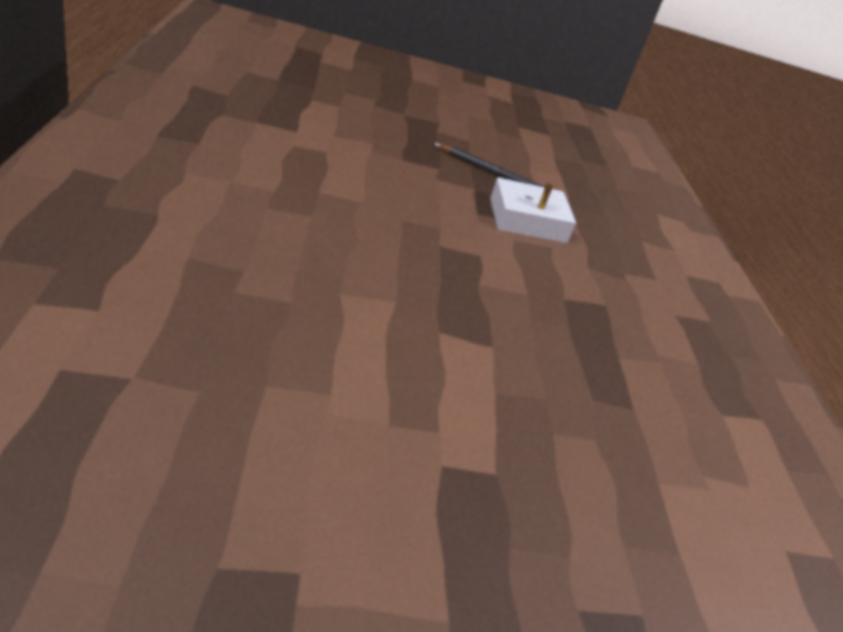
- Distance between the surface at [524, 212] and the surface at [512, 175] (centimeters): 9
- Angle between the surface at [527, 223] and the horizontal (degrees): 90
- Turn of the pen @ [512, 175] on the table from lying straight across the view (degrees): 25
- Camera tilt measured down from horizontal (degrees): 37
